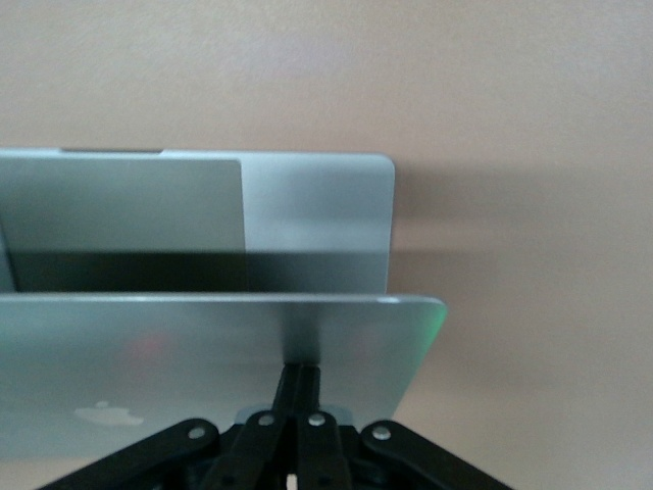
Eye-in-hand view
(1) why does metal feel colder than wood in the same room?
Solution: Metal conducts heat away from your skin faster than wood does.
(2) how far away is the spot at pixel (396, 392) from the lid @ (204, 337)
Answer in centimetres.
Solution: approx 8.6 centimeters
(3) Tell me: the spot at pixel (491, 270) or the spot at pixel (305, 436), which is nearer the camera?
Solution: It looks like the spot at pixel (305, 436) is nearer.
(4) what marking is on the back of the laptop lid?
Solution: an apple-shaped logo
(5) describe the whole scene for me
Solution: An open silver laptop sits on a plain beige surface, cut off by the left edge of the view. A black gripper with visible screws reaches in from the bottom, in front of the laptop's lid. Soft shadows fall on the surface to the right.
(6) Compute the depth of the lid @ (204, 337) in camera coordinates. Answer in centimetres.
Solution: Around 14.3 centimeters.
(7) please estimate depth for the spot at pixel (396, 392)
Answer in centimetres.
Solution: About 17.2 centimeters.
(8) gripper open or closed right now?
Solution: It looks closed, with the fingers together at the tip.
